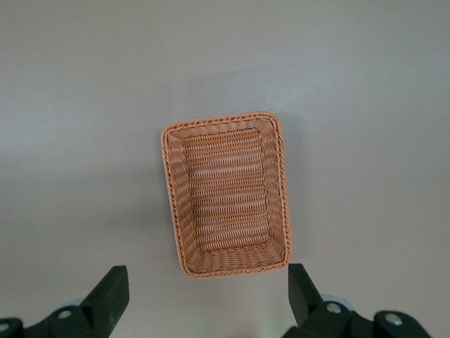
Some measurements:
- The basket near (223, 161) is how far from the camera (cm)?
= 60.4
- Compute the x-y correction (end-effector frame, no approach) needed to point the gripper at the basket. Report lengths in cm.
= right: 0.9, up: 2.7
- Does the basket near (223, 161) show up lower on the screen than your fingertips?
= no
